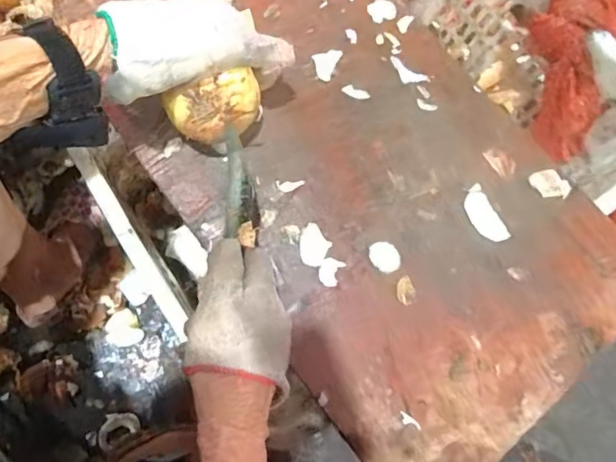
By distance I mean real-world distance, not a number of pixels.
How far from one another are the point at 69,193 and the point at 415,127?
48.0 centimetres

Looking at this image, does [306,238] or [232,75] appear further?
[306,238]

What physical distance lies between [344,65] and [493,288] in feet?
0.772

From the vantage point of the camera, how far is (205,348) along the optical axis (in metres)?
0.310

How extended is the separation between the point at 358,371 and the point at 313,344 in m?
0.041

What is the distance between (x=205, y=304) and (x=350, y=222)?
0.167m

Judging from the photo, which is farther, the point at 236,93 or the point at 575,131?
the point at 575,131

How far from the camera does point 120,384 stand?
26.13 inches

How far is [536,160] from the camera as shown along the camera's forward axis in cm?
48.6

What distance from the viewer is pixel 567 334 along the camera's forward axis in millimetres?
456

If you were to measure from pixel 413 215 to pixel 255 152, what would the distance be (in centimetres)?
14.7

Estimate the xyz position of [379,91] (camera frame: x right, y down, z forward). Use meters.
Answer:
(0.065, -0.132, 0.475)

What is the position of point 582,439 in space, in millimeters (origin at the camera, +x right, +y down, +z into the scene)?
(355, 270, 763)

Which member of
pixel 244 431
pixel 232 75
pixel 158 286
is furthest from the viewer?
pixel 158 286

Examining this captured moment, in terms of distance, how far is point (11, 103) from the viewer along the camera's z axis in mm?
284

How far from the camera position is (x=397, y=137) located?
1.536ft

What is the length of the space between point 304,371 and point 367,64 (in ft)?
0.928

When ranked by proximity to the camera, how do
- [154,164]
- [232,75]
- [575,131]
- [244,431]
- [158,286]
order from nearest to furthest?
[244,431] → [232,75] → [154,164] → [575,131] → [158,286]

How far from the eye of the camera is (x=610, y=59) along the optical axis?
0.549m

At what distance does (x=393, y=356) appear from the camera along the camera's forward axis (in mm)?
428

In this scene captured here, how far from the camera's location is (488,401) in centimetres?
43.6

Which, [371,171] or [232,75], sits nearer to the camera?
[232,75]

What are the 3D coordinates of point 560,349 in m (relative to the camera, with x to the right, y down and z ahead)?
(0.198, 0.092, 0.452)
